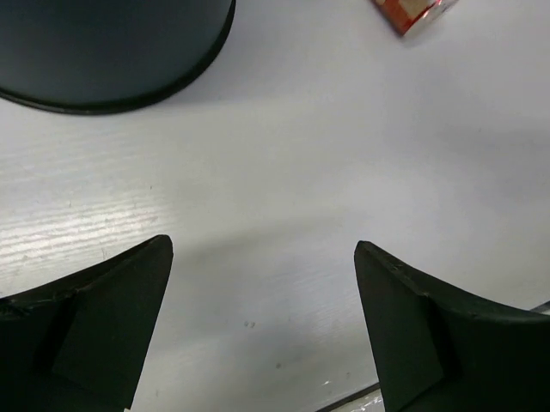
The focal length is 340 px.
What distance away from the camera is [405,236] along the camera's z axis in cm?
30.7

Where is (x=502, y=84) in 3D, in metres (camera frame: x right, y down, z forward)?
(0.252, -0.138, 0.370)

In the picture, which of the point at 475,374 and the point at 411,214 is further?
the point at 411,214

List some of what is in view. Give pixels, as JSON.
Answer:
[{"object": "red-labelled bottle", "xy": [412, 11]}]

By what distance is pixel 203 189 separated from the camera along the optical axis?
255 mm

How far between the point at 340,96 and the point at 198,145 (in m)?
0.14

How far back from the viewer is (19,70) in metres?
0.19

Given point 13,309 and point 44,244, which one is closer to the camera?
point 13,309

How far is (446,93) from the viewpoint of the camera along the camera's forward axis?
1.124 feet

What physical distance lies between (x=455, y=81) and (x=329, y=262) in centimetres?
23.7

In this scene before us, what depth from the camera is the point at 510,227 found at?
0.35m

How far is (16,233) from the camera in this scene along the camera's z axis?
8.44 inches

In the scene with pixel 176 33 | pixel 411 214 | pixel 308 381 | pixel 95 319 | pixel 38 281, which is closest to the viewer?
pixel 95 319

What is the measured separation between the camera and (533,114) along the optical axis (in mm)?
381

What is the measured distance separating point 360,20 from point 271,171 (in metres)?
0.18

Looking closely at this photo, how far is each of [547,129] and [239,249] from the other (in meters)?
0.39

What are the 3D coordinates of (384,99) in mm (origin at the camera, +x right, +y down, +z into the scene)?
(103, -104, 317)

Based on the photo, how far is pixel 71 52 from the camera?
0.563 ft
